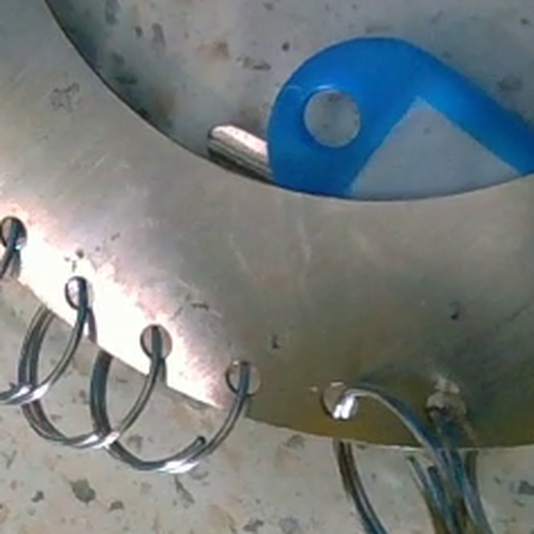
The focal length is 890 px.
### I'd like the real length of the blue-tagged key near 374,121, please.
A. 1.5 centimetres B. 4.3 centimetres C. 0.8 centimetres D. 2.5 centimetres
D. 2.5 centimetres

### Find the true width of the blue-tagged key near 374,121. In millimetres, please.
15 millimetres.

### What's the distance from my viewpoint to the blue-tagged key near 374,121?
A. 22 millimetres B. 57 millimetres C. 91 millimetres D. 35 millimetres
C. 91 millimetres

